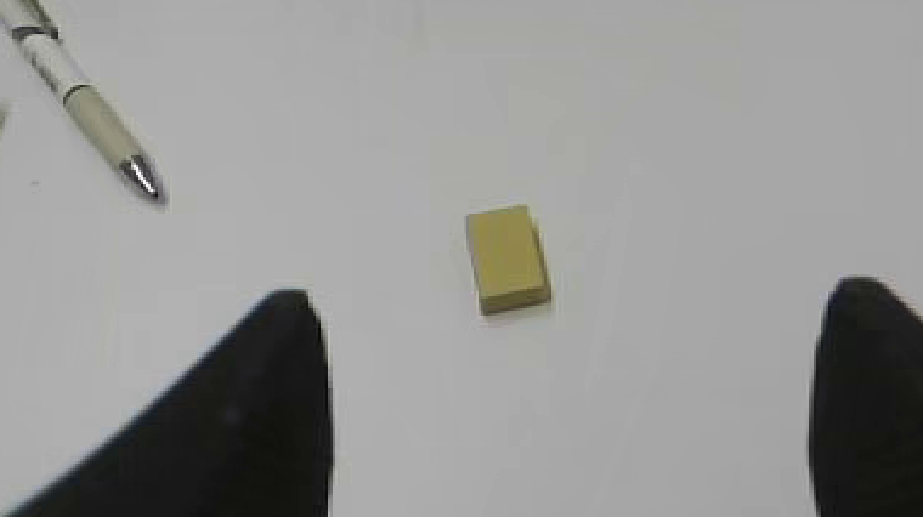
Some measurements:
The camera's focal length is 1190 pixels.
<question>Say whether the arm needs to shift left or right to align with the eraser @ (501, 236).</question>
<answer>left</answer>
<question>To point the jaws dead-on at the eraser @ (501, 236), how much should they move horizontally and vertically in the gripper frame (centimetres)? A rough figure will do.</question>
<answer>left 2 cm, down 12 cm</answer>
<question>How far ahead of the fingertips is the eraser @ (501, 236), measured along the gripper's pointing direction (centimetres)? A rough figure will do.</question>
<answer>23 cm</answer>
